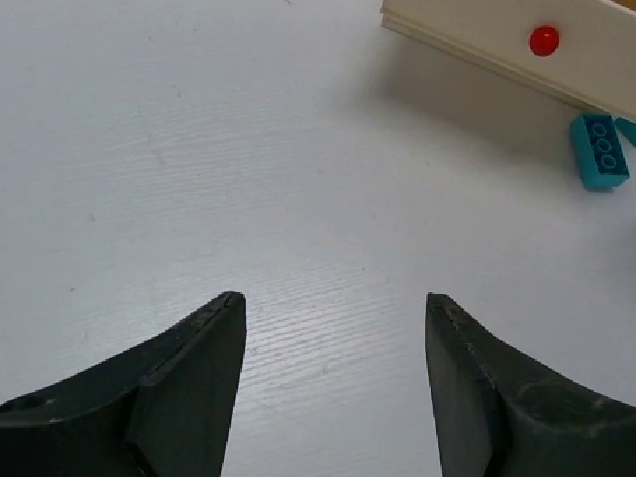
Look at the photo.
When laying out callouts, which side of the red knob, left or right, is farther from the gripper?
Right
If the red knob swapped spots with whatever lies at the centre of the frame, would the centre item head right or left?
Right
